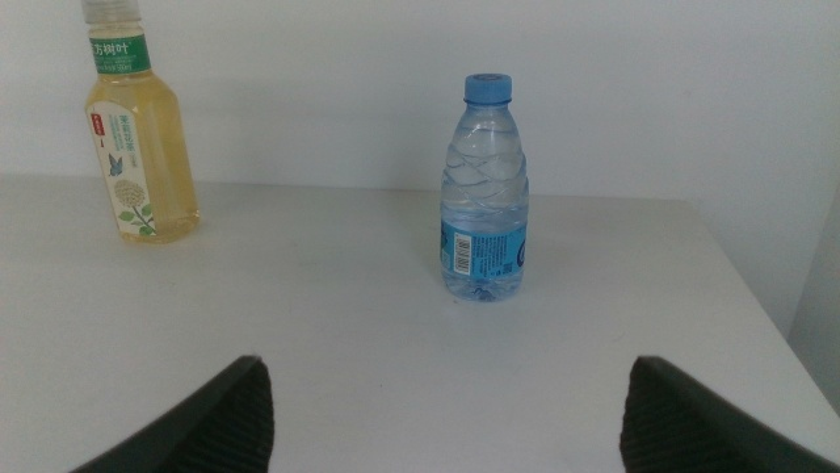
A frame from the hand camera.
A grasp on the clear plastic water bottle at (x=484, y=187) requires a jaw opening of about 0.062 metres.
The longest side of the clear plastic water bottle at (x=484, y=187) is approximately 0.163 metres.
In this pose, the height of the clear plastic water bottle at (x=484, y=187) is 0.161 metres.
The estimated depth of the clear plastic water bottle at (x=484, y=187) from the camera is 0.410 metres.
